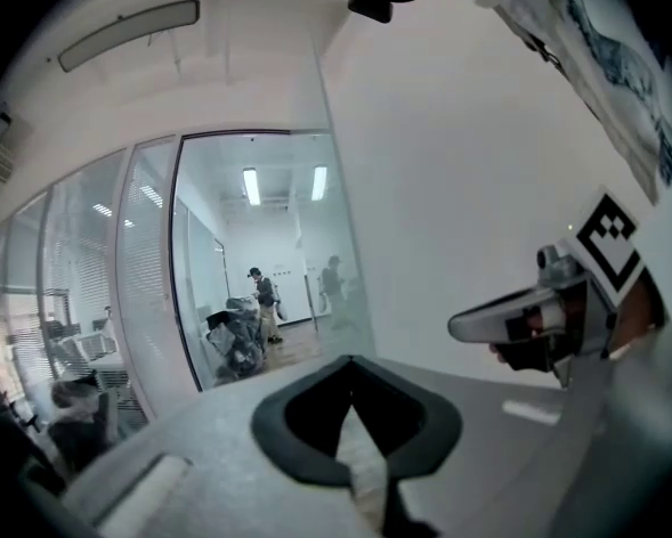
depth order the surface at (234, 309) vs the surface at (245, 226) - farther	The surface at (245, 226).
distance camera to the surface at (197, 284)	1.92 meters.
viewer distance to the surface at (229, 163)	2.55 meters.
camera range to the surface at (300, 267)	4.31 meters.
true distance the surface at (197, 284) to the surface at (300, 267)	2.57 meters.
